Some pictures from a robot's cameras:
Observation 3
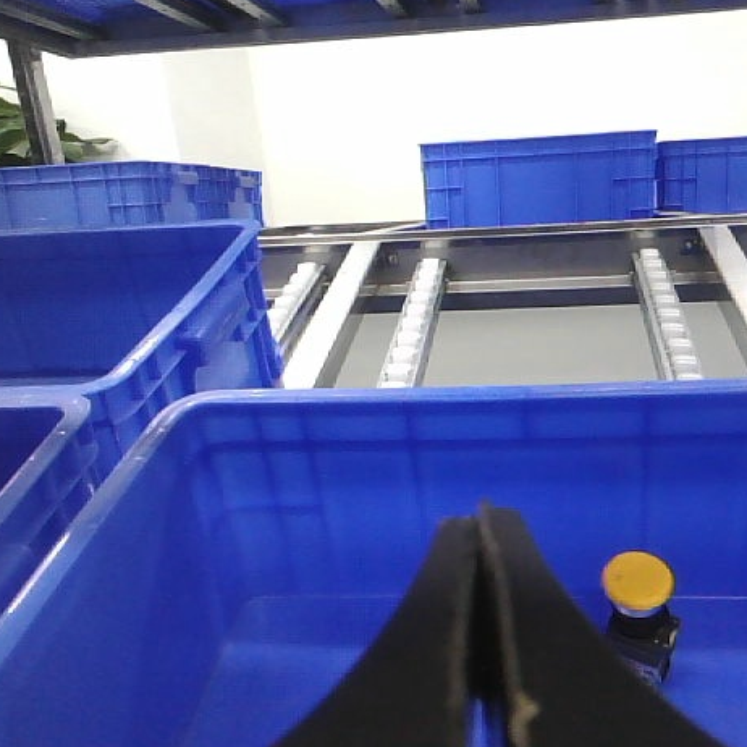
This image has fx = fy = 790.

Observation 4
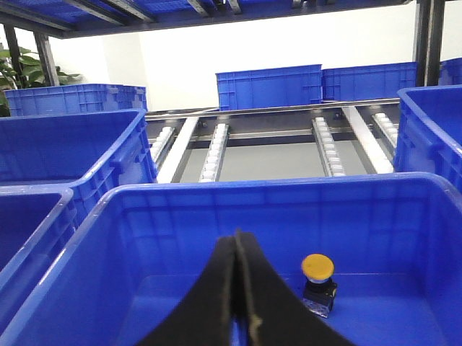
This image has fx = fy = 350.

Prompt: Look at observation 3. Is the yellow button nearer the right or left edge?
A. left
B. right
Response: B. right

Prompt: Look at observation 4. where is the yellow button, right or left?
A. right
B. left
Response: A. right

